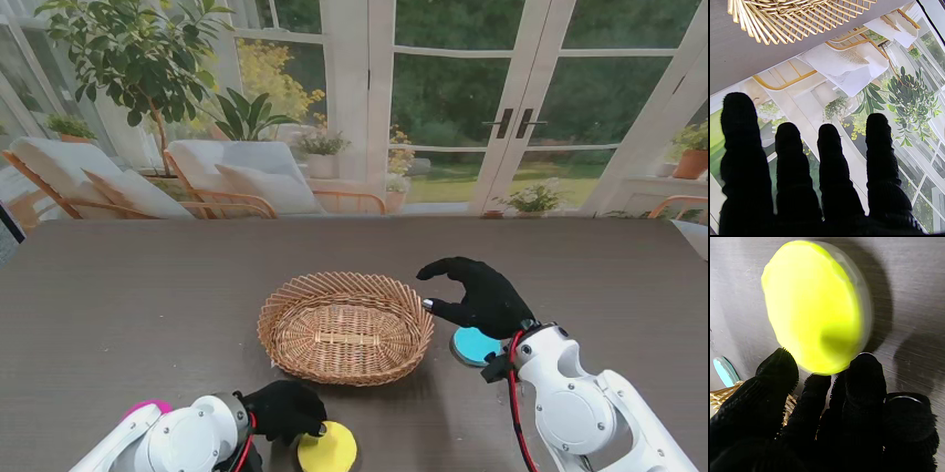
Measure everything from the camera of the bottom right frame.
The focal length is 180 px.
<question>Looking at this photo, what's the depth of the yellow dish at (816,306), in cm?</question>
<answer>About 11.0 cm from the camera.</answer>
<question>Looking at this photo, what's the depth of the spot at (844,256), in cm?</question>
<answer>About 10.1 cm from the camera.</answer>
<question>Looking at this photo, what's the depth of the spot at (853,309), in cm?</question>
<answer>About 9.7 cm from the camera.</answer>
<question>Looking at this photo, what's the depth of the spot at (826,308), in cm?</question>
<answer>About 10.6 cm from the camera.</answer>
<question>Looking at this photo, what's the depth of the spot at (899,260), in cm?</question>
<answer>About 9.1 cm from the camera.</answer>
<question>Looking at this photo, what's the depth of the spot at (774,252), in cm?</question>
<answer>About 14.0 cm from the camera.</answer>
